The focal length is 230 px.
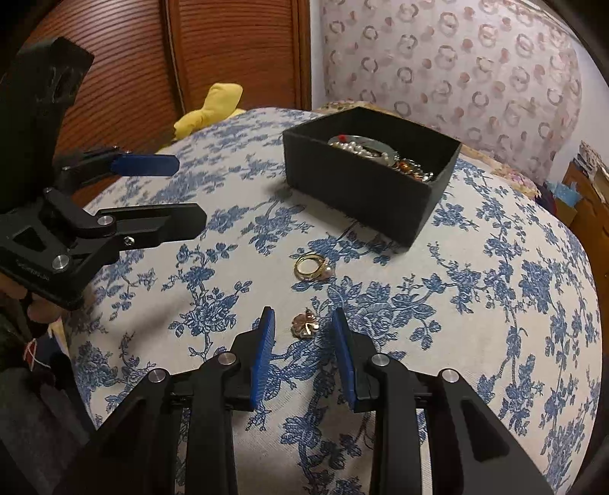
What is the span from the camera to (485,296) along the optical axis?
134 millimetres

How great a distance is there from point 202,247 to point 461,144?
256 millimetres

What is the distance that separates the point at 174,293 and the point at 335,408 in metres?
0.13

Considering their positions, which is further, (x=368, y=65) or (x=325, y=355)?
(x=368, y=65)

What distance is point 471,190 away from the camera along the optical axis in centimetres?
22.0

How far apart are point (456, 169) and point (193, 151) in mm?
376

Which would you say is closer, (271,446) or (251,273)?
(271,446)

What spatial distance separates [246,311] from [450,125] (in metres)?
2.12

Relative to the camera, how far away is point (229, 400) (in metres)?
0.06

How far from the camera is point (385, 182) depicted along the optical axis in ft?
0.47

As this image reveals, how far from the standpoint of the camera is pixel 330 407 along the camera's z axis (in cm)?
10.1

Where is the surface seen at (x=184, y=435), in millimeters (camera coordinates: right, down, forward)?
(-65, 97, 87)

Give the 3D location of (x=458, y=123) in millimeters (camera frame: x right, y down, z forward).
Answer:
(1268, -1096, 1375)

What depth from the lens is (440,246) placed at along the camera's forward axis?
0.544ft

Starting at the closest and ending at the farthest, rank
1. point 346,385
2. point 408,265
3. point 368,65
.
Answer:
1. point 346,385
2. point 408,265
3. point 368,65

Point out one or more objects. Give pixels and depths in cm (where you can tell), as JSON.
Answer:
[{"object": "small rose-gold charm", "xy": [305, 324], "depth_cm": 12.9}, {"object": "gold ring", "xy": [310, 267]}, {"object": "black box", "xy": [365, 190], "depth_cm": 15.8}]

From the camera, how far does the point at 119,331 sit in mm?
125

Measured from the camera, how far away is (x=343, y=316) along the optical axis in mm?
112
